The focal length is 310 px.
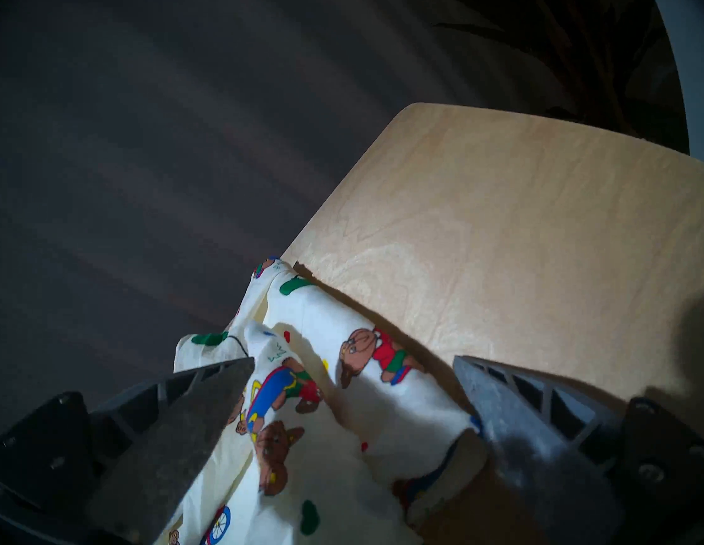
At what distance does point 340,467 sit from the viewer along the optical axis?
8.8 centimetres

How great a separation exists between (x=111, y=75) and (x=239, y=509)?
2.585ft

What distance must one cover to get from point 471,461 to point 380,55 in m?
0.827

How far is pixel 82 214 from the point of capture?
0.640 m

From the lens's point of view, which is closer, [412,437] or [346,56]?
[412,437]

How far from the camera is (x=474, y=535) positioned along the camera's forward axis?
0.085m

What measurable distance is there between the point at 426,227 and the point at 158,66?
70.5 cm

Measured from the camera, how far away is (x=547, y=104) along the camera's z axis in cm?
89.2

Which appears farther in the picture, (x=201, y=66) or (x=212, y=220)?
(x=212, y=220)

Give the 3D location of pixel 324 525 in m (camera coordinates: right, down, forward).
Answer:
(-0.008, 0.071, 0.077)

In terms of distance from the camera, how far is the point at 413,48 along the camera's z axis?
0.695 m

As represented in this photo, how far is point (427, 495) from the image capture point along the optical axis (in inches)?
3.65

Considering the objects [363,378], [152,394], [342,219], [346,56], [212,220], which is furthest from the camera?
[212,220]

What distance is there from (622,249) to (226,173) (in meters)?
0.763

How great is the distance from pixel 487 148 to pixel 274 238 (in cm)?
72.0

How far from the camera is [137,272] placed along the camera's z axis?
749 mm

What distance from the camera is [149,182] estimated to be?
66.0 cm

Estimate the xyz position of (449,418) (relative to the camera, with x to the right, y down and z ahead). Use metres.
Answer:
(0.030, 0.045, 0.090)

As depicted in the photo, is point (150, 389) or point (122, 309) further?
point (122, 309)

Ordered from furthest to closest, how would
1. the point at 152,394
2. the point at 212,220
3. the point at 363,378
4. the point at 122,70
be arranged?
the point at 212,220 > the point at 122,70 > the point at 363,378 > the point at 152,394

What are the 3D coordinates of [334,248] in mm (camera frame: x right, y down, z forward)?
(-14, -18, 235)

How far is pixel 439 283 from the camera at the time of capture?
147mm

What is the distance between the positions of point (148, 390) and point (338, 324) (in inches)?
3.59
